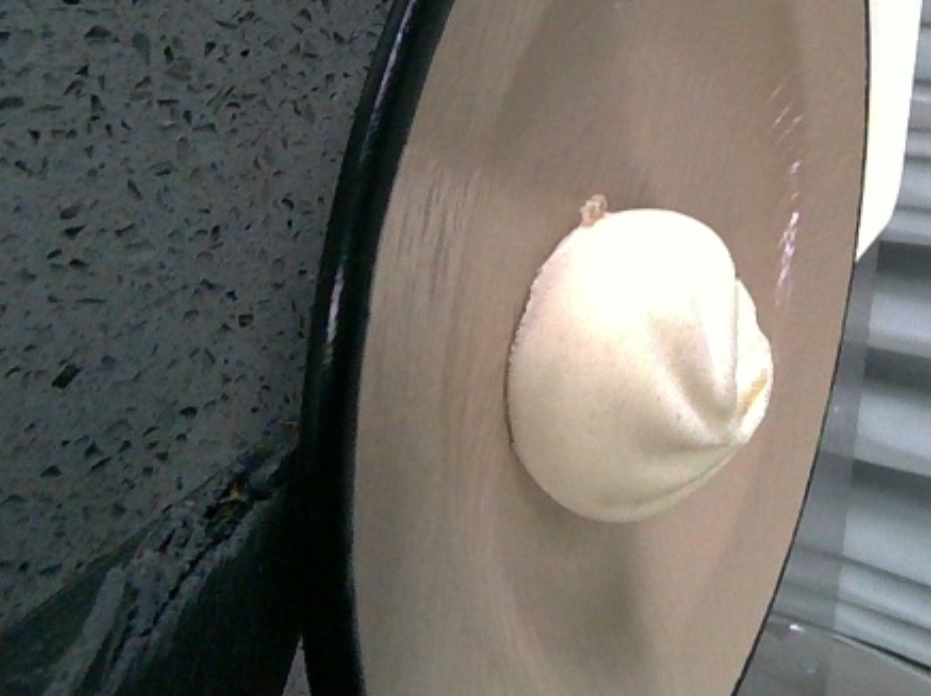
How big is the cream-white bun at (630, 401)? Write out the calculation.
Real size ~ 5.5 cm
Opposite edges: (592, 518), (691, 219)
Size in pixels = sqrt((691 - 592)**2 + (518 - 219)**2) = 315 px
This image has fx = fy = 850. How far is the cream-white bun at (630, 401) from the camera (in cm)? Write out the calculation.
Depth = focal length * real size / size in pixels = 850 * 5.5 / 315 = 14.8 cm
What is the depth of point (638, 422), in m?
0.14
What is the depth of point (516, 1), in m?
0.10
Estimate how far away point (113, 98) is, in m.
0.10
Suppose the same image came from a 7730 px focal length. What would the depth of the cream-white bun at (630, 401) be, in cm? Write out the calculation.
Depth = focal length * real size / size in pixels = 7730 * 5.5 / 315 = 135.0 cm
